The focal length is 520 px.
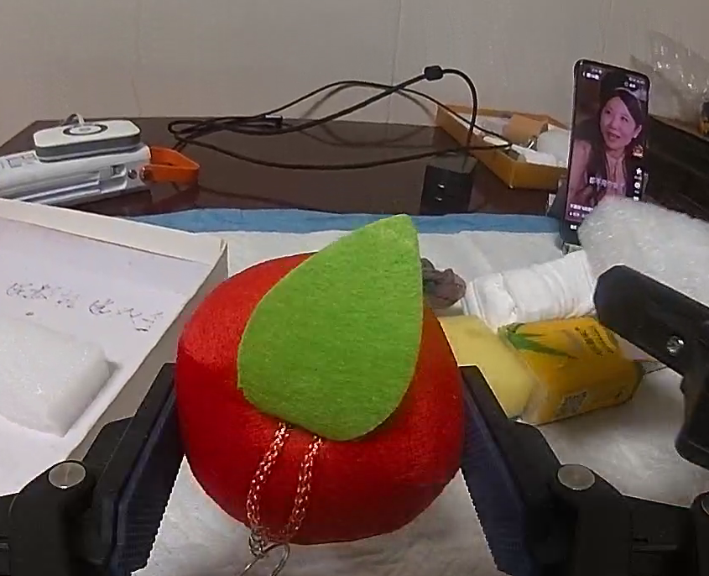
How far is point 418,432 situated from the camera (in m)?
0.096

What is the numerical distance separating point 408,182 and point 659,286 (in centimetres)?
42.4

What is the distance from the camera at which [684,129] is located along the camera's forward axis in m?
0.774

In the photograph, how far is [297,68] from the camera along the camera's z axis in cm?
72.3

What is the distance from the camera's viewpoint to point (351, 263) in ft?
0.285

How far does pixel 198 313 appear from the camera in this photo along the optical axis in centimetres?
10.7

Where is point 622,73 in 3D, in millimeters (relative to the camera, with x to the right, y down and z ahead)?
(239, -182, 382)

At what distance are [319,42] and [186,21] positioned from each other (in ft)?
0.662

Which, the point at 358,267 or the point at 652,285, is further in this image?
the point at 652,285

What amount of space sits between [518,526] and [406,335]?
0.123 feet

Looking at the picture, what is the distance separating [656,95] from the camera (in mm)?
816

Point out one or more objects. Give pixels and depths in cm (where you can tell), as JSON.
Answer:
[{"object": "tray", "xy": [124, 375]}, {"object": "apple", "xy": [320, 405], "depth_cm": 9.1}, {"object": "foam block", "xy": [22, 375], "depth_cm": 19.3}]

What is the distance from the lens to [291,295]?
0.294 ft

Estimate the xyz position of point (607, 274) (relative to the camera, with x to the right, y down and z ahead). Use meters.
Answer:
(0.075, -0.003, 0.139)

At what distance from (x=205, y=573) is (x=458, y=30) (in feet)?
2.598

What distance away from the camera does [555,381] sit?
0.229 metres

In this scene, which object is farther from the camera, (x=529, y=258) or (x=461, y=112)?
(x=461, y=112)

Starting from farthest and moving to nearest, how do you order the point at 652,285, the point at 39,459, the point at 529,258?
1. the point at 529,258
2. the point at 39,459
3. the point at 652,285
